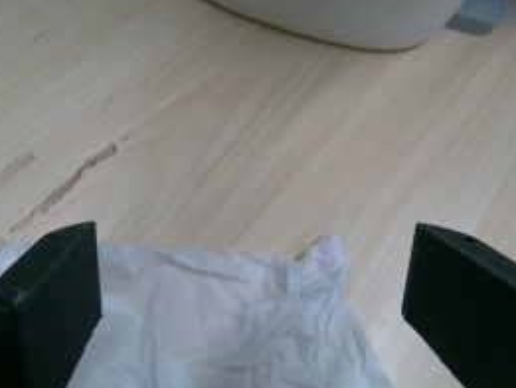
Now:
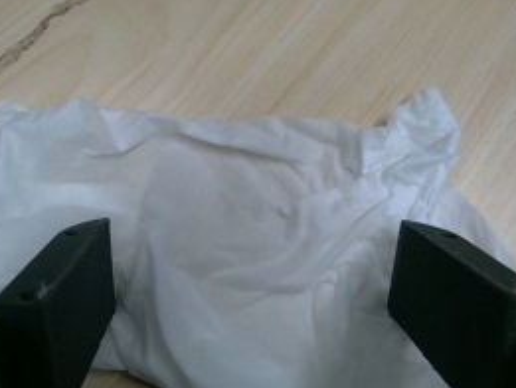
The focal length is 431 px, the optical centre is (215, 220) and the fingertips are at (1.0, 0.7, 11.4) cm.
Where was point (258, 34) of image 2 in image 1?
[224, 187]
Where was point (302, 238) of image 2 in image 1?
[248, 334]
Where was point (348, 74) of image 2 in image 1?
[283, 219]
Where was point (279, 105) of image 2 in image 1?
[237, 240]
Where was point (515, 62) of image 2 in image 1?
[390, 214]
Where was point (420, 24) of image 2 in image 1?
[331, 185]
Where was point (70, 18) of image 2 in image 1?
[97, 169]
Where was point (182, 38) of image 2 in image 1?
[174, 188]
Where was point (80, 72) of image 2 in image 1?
[104, 210]
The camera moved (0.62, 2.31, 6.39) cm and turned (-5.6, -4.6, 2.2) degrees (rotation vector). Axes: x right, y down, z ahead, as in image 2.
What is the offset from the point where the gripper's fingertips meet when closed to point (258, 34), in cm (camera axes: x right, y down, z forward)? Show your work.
In image 1: (224, 187)
Lens distortion: small
With the camera's turn undone = (224, 187) rotated by (5.6, 4.6, -2.2) degrees = (257, 143)
Shift in y = 143 − 34 = 109 px
Pixels from centre = 143 − 220 = -77 px
Depth = (focal length × move down − pixels from centre × move ahead) ÷ shift = (431 × 2.31 − (-77) × 6.39) ÷ 109 = (995.61 − (-492.03)) ÷ 109 = 1487.64 ÷ 109 = 13.6 cm
Right of the camera = (x − centre x) × depth ÷ focal length = (258 − 215) × 13.6 ÷ 431 = 1.4 cm
Down from the camera = (y − centre y) × depth ÷ focal length = (34 − 220) × 13.6 ÷ 431 = -5.9 cm
From the fingertips = (right, down, depth) − fingertips = (1.4, -5.9, 13.6) − (1.0, 0.7, 11.4) = (0.4, -6.6, 2.2) cm
Between the fingers? no
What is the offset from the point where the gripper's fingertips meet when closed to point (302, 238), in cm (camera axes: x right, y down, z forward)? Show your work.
In image 1: (248, 334)
Lens distortion: small
With the camera's turn undone = (248, 334) rotated by (5.6, 4.6, -2.2) degrees = (286, 289)
Shift in y = 289 − 238 = 51 px
Pixels from centre = 289 − 220 = 69 px
Depth = (focal length × move down − pixels from centre × move ahead) ÷ shift = (431 × 2.31 − 69 × 6.39) ÷ 51 = (995.61 − 440.91) ÷ 51 = 554.7 ÷ 51 = 10.9 cm
Right of the camera = (x − centre x) × depth ÷ focal length = (302 − 215) × 10.9 ÷ 431 = 2.2 cm
Down from the camera = (y − centre y) × depth ÷ focal length = (238 − 220) × 10.9 ÷ 431 = 0.5 cm
From the fingertips = (right, down, depth) − fingertips = (2.2, 0.5, 10.9) − (1.0, 0.7, 11.4) = (1.2, -0.2, -0.5) cm
Between the fingers? yes
